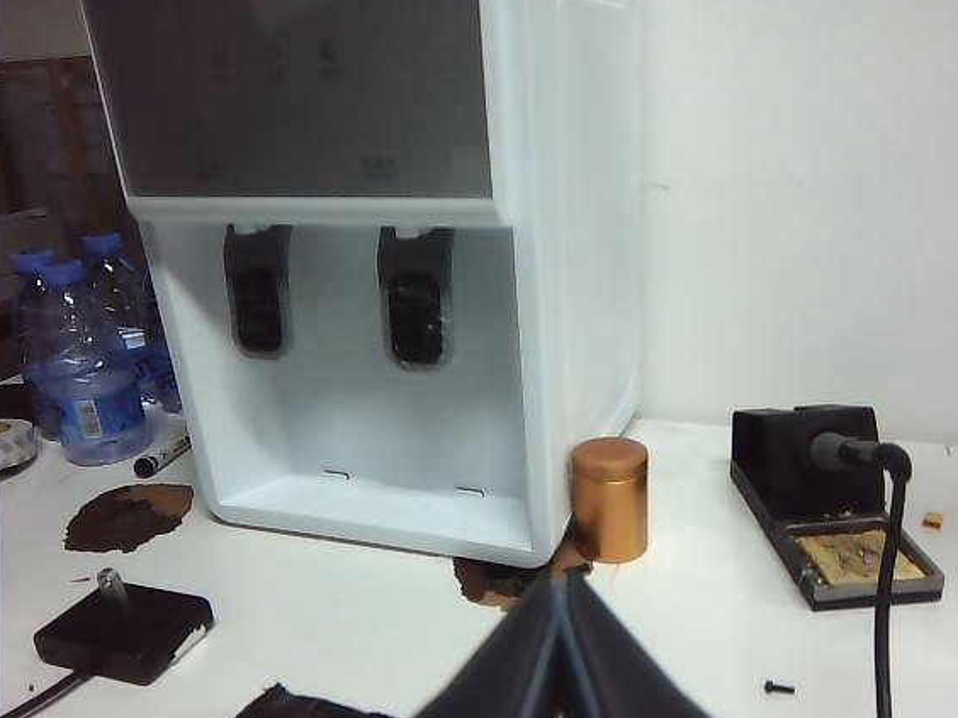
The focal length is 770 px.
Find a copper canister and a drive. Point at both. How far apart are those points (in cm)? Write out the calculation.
Copper canister: at (607, 498), depth ≈ 45.2 cm
Drive: at (106, 583), depth ≈ 40.6 cm
Gap across the image ≈ 26.9 cm
Depth gap = 45.2 − 40.6 = 4.6 cm
Straight-line distance = √(gap across the image² + depth gap²) = √(26.9² + 4.6²) = 27.3 cm
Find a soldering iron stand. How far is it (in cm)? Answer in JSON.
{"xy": [831, 511], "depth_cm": 47.8}
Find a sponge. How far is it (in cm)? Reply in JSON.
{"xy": [865, 557], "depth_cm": 44.0}
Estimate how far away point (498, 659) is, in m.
0.077
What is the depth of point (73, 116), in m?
1.782
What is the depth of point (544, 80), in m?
0.372
